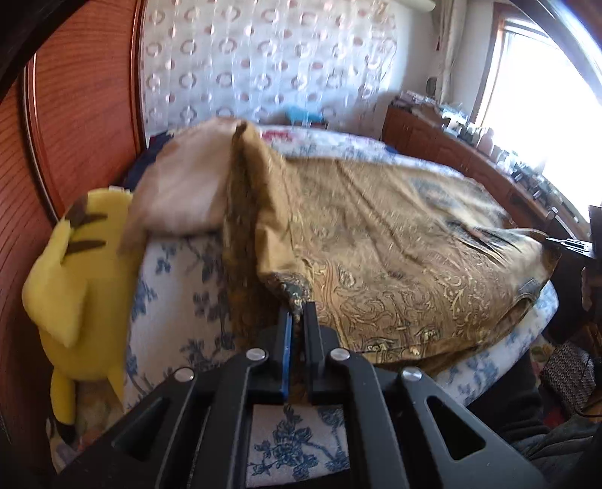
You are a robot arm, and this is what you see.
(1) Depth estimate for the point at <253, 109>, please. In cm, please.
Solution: About 173.3 cm
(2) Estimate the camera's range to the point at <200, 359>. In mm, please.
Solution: About 133 mm
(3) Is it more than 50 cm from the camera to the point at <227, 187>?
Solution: No
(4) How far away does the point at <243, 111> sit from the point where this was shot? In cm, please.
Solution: About 172.4 cm
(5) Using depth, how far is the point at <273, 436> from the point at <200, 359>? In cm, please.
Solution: About 7.0 cm
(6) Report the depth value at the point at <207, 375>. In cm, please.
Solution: About 7.0 cm
